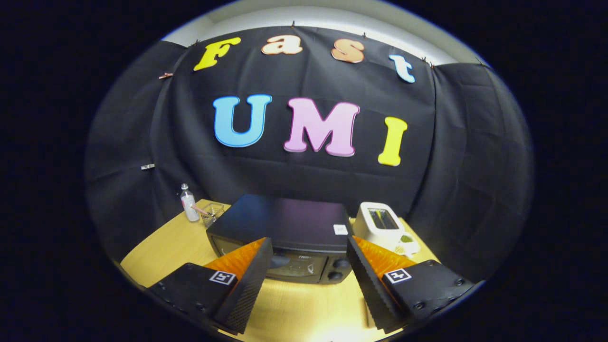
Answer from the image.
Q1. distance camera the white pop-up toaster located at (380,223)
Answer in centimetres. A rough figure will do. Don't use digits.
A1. forty-three centimetres

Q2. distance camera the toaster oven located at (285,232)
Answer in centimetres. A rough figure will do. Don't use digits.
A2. thirty centimetres

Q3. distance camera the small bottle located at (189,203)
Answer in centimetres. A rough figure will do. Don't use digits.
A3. forty-seven centimetres

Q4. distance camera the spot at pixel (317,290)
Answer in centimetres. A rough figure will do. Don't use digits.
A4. thirty centimetres

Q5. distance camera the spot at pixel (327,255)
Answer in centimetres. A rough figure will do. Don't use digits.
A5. twenty-six centimetres

